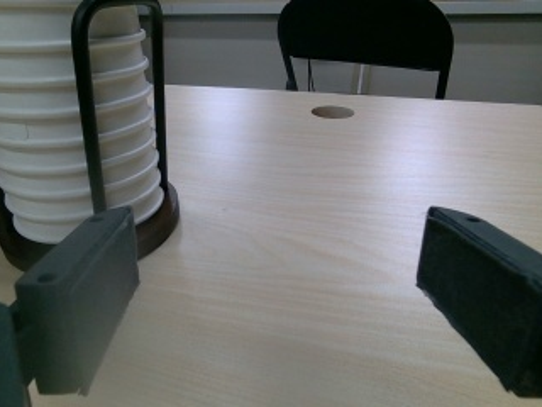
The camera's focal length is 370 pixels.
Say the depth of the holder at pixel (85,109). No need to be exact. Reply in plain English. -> The scene depth at the holder at pixel (85,109) is 15 cm.
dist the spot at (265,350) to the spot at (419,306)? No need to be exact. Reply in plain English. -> distance from the spot at (265,350) to the spot at (419,306) is roughly 8 cm
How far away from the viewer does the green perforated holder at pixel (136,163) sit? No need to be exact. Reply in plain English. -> I don't see a green perforated holder.
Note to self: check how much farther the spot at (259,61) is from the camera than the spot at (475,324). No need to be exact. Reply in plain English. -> How much farther the spot at (259,61) is than the spot at (475,324) from the camera: 145 cm.
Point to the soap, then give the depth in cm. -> I can't spot any soap.
